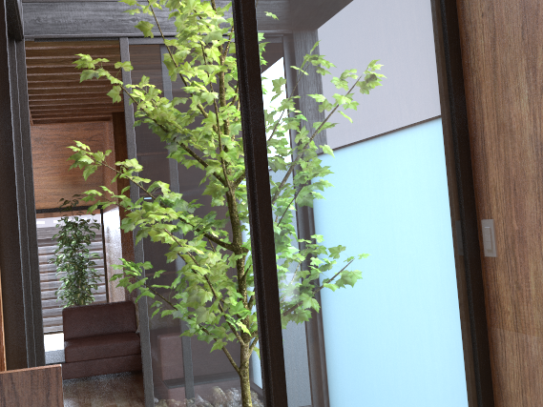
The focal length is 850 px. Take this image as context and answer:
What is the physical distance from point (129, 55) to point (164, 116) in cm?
110

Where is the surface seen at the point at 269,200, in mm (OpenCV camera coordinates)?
(-5, -10, 2725)

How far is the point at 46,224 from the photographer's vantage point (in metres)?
10.7

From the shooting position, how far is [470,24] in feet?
9.27

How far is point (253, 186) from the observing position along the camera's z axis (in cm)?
276

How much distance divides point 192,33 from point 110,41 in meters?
1.91

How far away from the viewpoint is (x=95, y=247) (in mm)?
10856

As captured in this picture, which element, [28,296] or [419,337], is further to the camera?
[28,296]

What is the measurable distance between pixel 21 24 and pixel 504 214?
270cm

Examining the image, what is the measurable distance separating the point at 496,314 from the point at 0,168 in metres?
1.66

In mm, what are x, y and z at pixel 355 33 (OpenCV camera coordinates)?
(285, -576, 2836)

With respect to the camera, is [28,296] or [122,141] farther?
[122,141]

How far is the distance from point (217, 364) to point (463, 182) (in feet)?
7.64

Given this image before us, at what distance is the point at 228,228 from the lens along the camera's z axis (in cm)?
482

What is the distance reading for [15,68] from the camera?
4.51 metres

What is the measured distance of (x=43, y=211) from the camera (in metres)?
10.7

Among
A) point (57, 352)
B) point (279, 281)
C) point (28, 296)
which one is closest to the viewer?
point (279, 281)

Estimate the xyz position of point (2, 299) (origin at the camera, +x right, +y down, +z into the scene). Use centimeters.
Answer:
(-80, 28, 256)

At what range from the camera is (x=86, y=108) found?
7426 millimetres

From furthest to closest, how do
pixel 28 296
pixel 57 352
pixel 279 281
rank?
1. pixel 57 352
2. pixel 28 296
3. pixel 279 281

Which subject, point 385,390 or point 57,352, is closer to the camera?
point 385,390

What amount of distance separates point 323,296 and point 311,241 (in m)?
0.19

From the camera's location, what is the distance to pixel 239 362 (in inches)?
189
